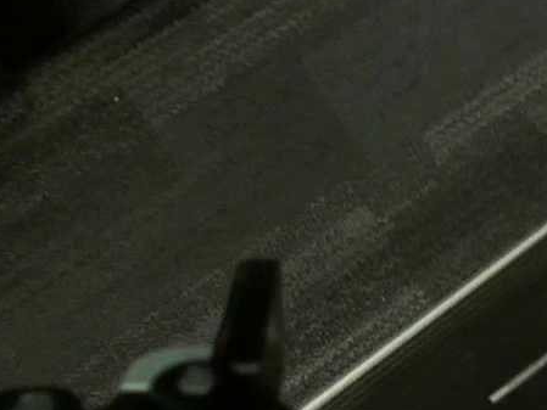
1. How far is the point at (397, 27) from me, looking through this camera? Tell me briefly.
Approximately 1.063 metres.
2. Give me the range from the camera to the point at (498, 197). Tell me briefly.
The depth is 1.053 metres.
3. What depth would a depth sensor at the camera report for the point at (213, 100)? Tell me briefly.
Close to 1.034 metres.
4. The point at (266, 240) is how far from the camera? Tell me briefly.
I'd estimate 1.024 metres.
